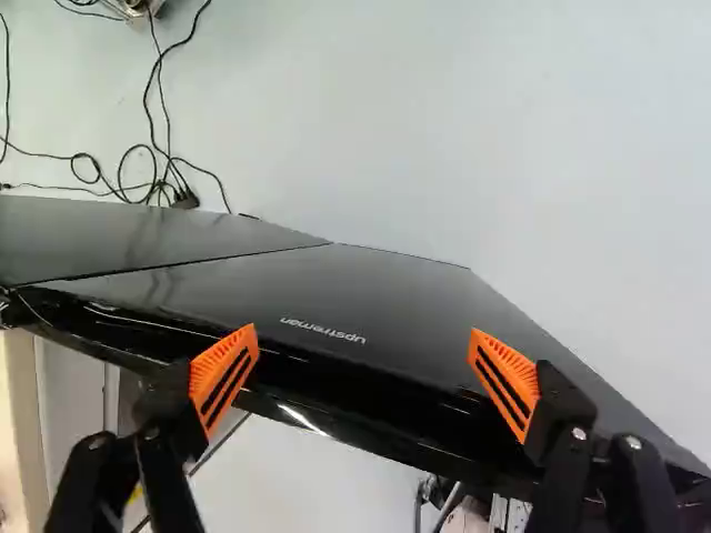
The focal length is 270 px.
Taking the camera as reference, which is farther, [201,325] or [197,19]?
[197,19]

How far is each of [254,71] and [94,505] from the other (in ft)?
3.93

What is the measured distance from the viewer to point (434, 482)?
91.8cm

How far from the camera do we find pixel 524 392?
0.12m

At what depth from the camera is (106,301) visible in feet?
0.69

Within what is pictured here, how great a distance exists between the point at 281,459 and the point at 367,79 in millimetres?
1497

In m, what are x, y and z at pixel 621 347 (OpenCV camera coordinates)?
(0.778, 0.210, 0.784)

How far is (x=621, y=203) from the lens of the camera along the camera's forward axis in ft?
2.43

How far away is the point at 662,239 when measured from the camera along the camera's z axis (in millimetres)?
728

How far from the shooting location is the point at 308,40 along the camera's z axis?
0.86 meters

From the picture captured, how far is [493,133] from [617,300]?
2.031 ft

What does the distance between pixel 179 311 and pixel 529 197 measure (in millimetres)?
909

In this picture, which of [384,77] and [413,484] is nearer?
[384,77]

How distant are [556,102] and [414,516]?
58.66 inches

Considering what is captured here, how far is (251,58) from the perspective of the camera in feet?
3.00

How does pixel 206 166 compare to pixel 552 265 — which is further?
pixel 206 166

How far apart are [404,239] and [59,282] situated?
795mm

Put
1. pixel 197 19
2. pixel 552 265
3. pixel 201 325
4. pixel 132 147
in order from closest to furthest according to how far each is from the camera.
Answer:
pixel 201 325 < pixel 552 265 < pixel 197 19 < pixel 132 147

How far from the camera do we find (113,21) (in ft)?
3.31

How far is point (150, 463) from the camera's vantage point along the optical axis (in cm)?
9.1

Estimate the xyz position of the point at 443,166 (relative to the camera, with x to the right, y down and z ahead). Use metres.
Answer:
(0.249, -0.353, 0.834)

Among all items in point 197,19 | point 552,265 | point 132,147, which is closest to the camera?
point 552,265

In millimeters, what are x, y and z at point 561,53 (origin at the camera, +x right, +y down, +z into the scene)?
(550, -626, 716)
